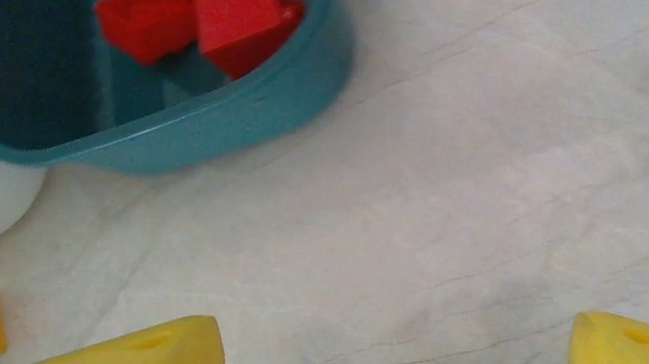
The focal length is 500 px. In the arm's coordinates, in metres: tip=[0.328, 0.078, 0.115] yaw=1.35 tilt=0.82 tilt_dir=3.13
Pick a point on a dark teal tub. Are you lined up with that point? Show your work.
Dark teal tub: pixel (70, 100)
Where the gripper would land, going straight down: (455, 334)
Error right in the image ~ -0.178 m
Error up in the image ~ 0.109 m
Image right, in the arm's axes = (cos(yaw), sin(yaw)) = (cos(1.35), sin(1.35)) = (0.219, 0.976)
Image up, in the arm's axes = (-sin(yaw), cos(yaw)) = (-0.976, 0.219)
Move = error right * image right + error up * image up = -0.178 * (0.219, 0.976) + 0.109 * (-0.976, 0.219) = (-0.145, -0.150) m
Target = tip + move = (0.328, 0.078) + (-0.145, -0.150) = (0.183, -0.072) m
Distance to move = sqrt((-0.145)**2 + (-0.150)**2) = 0.209 m
Lined up (within 0.02 m)? 0.209 >= 0.02, so no
